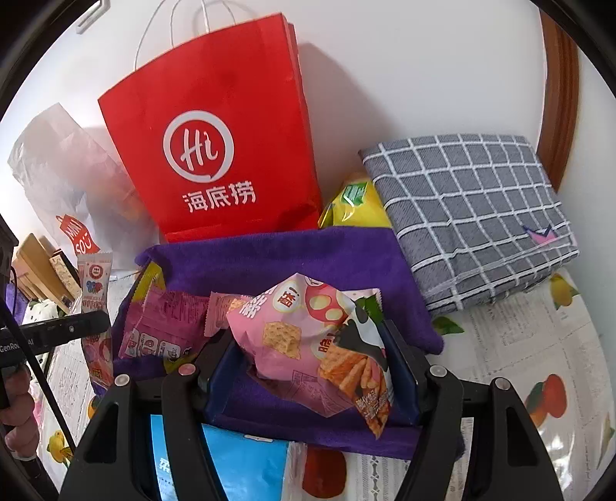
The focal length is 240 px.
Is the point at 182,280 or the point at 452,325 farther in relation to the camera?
the point at 182,280

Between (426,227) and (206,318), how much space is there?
24.4 cm

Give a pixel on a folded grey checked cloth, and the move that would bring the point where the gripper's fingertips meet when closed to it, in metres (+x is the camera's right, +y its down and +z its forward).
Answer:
(470, 216), offset (0.189, -0.093, 0.109)

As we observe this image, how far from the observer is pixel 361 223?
26.6 centimetres

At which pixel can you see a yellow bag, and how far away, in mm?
(354, 203), 274 mm

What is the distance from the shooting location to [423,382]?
0.213 feet

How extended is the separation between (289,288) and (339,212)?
19.9 cm

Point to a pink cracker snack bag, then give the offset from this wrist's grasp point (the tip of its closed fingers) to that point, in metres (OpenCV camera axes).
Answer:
(308,339), offset (-0.003, -0.010, -0.051)

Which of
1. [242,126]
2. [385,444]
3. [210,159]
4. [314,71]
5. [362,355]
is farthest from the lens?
[314,71]

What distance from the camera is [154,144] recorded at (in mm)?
191

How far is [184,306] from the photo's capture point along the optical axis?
0.671 ft

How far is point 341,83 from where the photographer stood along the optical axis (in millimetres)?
251

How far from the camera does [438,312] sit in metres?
0.19

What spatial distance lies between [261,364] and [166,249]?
0.944ft

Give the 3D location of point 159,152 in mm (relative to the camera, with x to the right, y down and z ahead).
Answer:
(-170, -121, 199)

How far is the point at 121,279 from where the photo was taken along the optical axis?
12.31 inches

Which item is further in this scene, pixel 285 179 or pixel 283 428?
pixel 285 179

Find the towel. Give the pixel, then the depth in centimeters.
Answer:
(270,258), 28.2 centimeters

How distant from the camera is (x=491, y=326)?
0.19 m

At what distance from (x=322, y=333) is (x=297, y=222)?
21.4cm

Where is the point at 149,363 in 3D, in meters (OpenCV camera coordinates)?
(-0.154, 0.094, 0.167)

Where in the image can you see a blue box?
[239,465]
